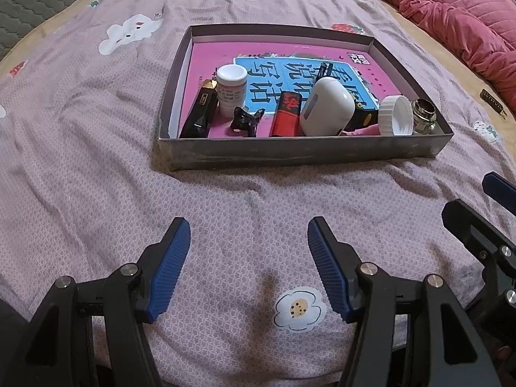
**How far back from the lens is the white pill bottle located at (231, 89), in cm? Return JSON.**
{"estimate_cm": 19.8}

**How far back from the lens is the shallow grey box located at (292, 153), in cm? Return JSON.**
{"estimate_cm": 19.2}

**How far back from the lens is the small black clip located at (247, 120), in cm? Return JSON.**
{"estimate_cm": 20.8}

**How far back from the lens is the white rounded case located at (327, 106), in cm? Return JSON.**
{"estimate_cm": 17.9}

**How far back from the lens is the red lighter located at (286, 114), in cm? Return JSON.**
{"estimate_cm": 21.8}

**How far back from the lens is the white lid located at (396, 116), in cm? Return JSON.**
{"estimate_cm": 19.3}

